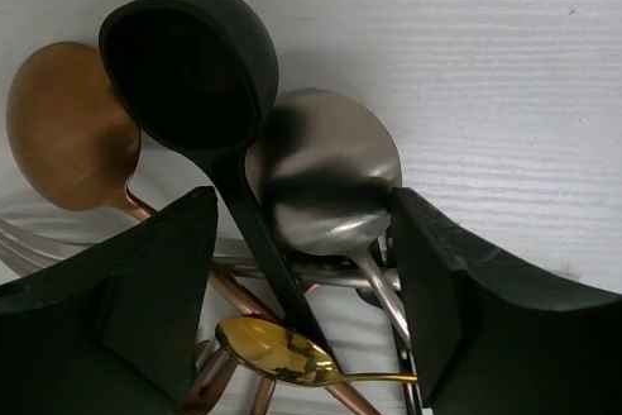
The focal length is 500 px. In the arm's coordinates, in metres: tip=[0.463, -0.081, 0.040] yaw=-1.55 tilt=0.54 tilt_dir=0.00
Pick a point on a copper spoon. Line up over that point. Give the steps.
Copper spoon: at (76, 142)
Spot straight below the gripper: (300, 197)
Error right in the image ≈ -0.066 m
Error up in the image ≈ 0.017 m
Image right, in the arm's axes = (cos(yaw), sin(yaw)) = (cos(-1.55), sin(-1.55)) = (0.021, -1.000)
Image up, in the arm's axes = (-sin(yaw), cos(yaw)) = (1.000, 0.021)
Move = error right · image right + error up · image up = -0.066 · (0.021, -1.000) + 0.017 · (1.000, 0.021) = (0.016, 0.066) m
New position = tip + move = (0.463, -0.081) + (0.016, 0.066) = (0.479, -0.015) m
Distance to move = √(0.016² + 0.066²) = 0.068 m
Lined up before moving (within 0.02 m)? 0.068 ≥ 0.02, so no
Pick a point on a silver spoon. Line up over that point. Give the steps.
Silver spoon: at (323, 162)
Spot straight below the gripper: (300, 197)
Error right in the image ≈ 0.007 m
Error up in the image ≈ 0.012 m
Image right, in the arm's axes = (cos(yaw), sin(yaw)) = (cos(-1.55), sin(-1.55)) = (0.021, -1.000)
Image up, in the arm's axes = (-sin(yaw), cos(yaw)) = (1.000, 0.021)
Move = error right · image right + error up · image up = 0.007 · (0.021, -1.000) + 0.012 · (1.000, 0.021) = (0.012, -0.007) m
New position = tip + move = (0.463, -0.081) + (0.012, -0.007) = (0.475, -0.088) m
Distance to move = √(0.012² + (-0.007)²) = 0.014 m
Lined up before moving (within 0.02 m)? 0.014 < 0.02, so yes
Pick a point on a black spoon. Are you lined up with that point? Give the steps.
Black spoon: at (187, 53)
Spot straight below the gripper: (300, 197)
Error right in the image ≈ -0.029 m
Error up in the image ≈ 0.044 m
Image right, in the arm's axes = (cos(yaw), sin(yaw)) = (cos(-1.55), sin(-1.55)) = (0.021, -1.000)
Image up, in the arm's axes = (-sin(yaw), cos(yaw)) = (1.000, 0.021)
Move = error right · image right + error up · image up = -0.029 · (0.021, -1.000) + 0.044 · (1.000, 0.021) = (0.043, 0.030) m
New position = tip + move = (0.463, -0.081) + (0.043, 0.030) = (0.506, -0.051) m
Distance to move = √(0.043² + 0.030²) = 0.052 m
Lined up (within 0.02 m)? 0.052 ≥ 0.02, so no
